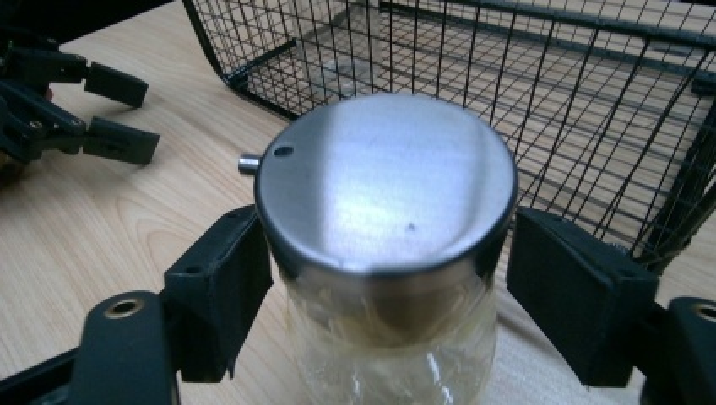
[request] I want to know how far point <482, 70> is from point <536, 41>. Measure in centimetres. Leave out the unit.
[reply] 6.5
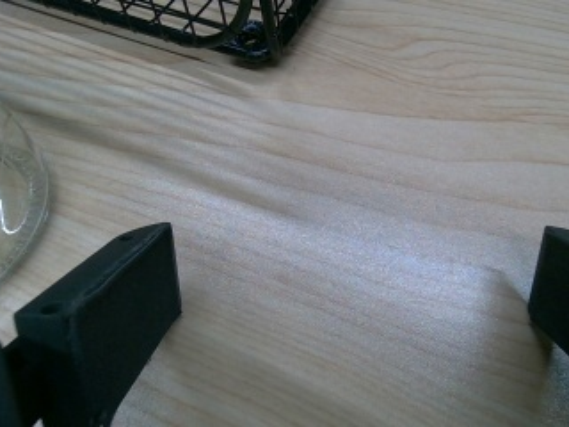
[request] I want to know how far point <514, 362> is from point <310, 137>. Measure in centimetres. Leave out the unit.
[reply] 8.3
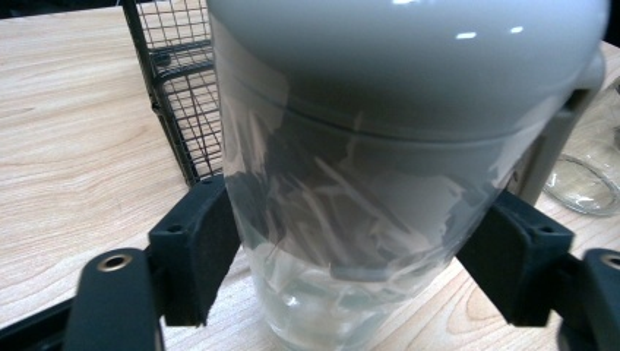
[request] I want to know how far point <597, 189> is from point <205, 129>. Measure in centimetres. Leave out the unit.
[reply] 29.9
